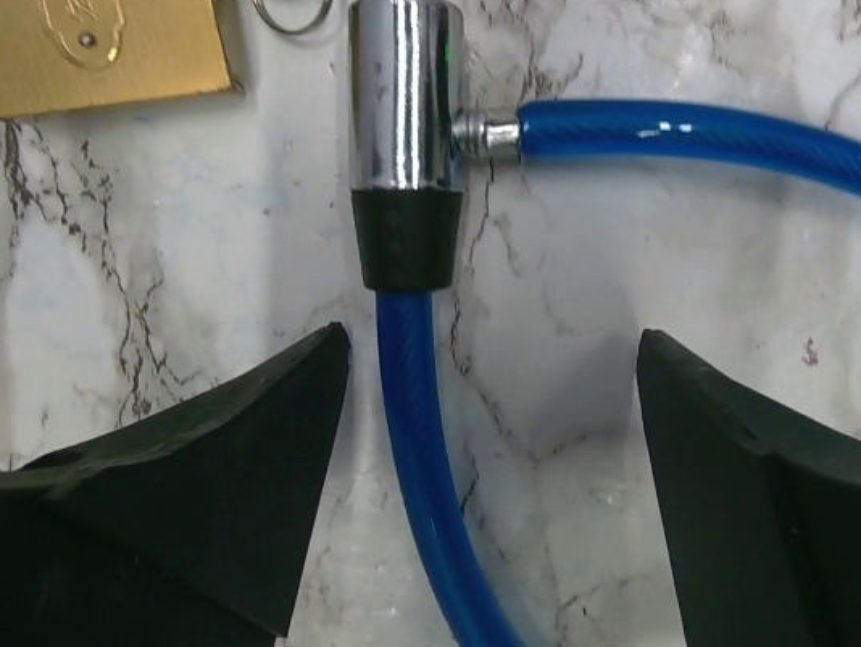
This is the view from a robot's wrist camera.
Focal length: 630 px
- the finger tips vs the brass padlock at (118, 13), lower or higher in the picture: lower
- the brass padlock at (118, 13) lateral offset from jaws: 77 millimetres to the left
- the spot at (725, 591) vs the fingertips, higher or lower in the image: lower
